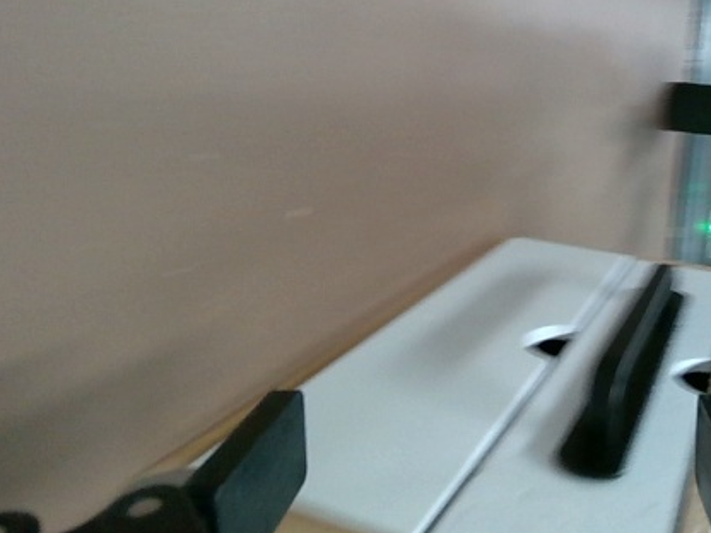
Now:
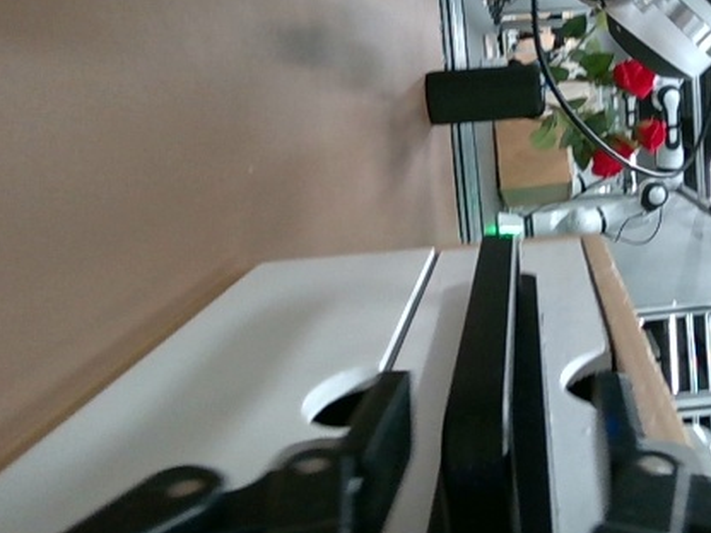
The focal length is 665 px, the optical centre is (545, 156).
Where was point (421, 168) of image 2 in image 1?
[644, 167]
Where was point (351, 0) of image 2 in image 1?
[609, 30]
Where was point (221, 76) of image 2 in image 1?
[508, 104]
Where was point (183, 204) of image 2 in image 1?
[473, 190]
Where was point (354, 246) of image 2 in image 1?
[574, 229]
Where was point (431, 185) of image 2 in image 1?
[650, 182]
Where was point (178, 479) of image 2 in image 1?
on the gripper
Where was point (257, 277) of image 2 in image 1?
[507, 247]
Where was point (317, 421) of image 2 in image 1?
[530, 348]
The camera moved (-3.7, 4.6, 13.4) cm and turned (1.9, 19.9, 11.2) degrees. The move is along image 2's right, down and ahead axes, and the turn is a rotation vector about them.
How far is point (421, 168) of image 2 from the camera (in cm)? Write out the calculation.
Same point in image 1: (644, 167)
Lens distortion: small
Corrected for the turn = (644, 167) rotated by (-1.9, -19.9, -11.2) degrees = (414, 193)
Shift in y = 193 - 168 = 25 px
Pixels from centre = 193 - 156 = 37 px
Depth = (focal length * move down - pixels from centre * move ahead) / shift = (665 * 4.6 - 37 * 13.4) / 25 = (3059 - 495.8) / 25 = 2563.2 / 25 = 102.5 cm
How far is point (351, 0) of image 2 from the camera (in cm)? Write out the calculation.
Same point in image 1: (609, 30)
Lens distortion: small
Corrected for the turn = (609, 30) rotated by (-1.9, -19.9, -11.2) degrees = (351, 62)
Shift in y = 62 - 0 = 62 px
Pixels from centre = 62 - 156 = -94 px
Depth = (focal length * move down - pixels from centre * move ahead) / shift = (665 * 4.6 - (-94) * 13.4) / 62 = (3059 - (-1259.6)) / 62 = 4318.6 / 62 = 69.7 cm
